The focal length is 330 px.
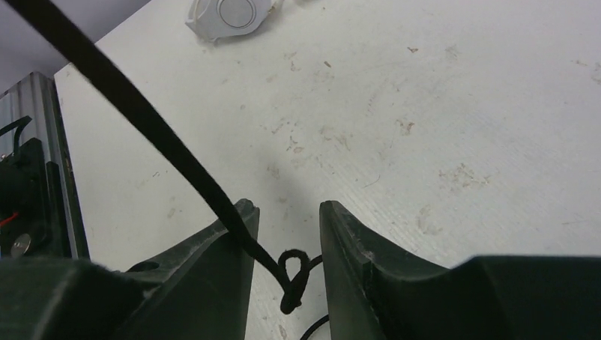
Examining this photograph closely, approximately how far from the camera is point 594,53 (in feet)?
0.914

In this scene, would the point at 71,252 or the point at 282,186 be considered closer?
the point at 282,186

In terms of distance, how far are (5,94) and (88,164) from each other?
333 millimetres

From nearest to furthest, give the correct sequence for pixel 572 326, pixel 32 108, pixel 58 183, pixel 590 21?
pixel 572 326, pixel 590 21, pixel 58 183, pixel 32 108

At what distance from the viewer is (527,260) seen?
3.5 cm

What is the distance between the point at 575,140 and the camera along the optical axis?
25.4 cm

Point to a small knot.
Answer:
(294, 275)

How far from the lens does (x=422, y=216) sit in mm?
266

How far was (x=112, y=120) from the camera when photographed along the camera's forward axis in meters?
0.457

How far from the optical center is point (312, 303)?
26.2 cm

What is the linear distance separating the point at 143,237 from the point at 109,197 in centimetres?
8.7

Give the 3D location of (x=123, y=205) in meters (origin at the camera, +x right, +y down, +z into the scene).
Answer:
(-0.208, 0.042, 0.376)

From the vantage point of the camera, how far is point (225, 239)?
9.8 centimetres

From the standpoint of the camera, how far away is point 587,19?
0.966ft

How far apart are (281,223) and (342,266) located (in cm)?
21.7

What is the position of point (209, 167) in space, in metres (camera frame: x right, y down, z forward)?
(-0.101, -0.003, 0.361)

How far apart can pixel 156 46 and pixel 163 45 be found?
14mm

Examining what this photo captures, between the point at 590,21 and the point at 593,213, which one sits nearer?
the point at 593,213
